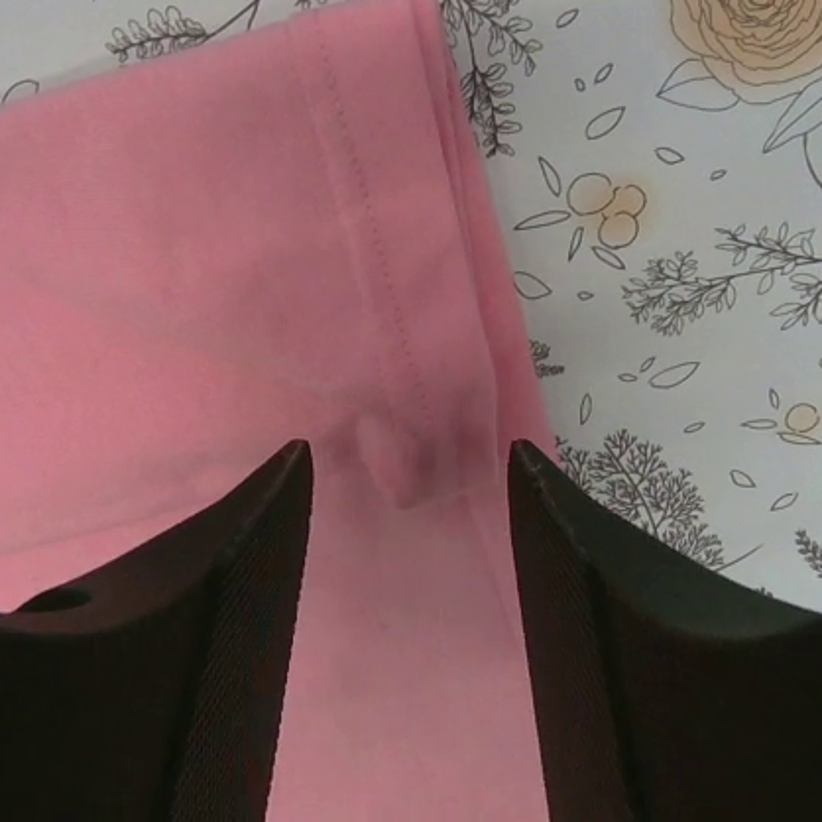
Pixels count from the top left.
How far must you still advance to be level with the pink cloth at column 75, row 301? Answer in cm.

For the fingertips to be even with the pink cloth at column 75, row 301, the arm must advance 3.6 centimeters.

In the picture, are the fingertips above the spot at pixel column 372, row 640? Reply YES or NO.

YES.

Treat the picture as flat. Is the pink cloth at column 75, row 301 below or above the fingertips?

In the picture, the pink cloth at column 75, row 301 is above the fingertips.

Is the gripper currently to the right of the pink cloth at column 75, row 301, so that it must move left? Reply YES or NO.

YES

